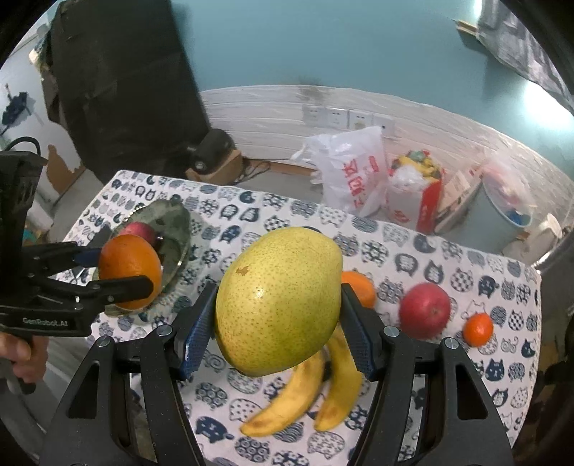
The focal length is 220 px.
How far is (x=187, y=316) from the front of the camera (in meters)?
0.083

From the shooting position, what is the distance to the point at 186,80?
2.426 feet

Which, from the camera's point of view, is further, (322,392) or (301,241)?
(322,392)

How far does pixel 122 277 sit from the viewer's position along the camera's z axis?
12.9 centimetres

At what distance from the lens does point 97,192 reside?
1342 millimetres

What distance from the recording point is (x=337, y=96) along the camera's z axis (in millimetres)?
635

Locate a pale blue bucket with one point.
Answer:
[505,214]

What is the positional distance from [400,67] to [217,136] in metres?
0.808

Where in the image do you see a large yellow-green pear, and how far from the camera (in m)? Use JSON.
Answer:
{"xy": [277, 302], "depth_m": 0.079}

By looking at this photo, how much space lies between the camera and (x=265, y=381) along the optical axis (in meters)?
0.224

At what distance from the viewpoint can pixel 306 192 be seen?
2.984ft

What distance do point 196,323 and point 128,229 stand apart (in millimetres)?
372

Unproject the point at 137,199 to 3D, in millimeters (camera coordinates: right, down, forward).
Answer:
(-362, -85, 488)

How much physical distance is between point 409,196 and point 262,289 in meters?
0.599

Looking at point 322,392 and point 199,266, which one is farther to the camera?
point 199,266

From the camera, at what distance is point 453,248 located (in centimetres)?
25.3

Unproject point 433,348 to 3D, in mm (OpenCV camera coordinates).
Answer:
(62, 47, 63)

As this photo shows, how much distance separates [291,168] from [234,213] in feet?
2.230

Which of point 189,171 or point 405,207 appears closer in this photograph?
point 405,207
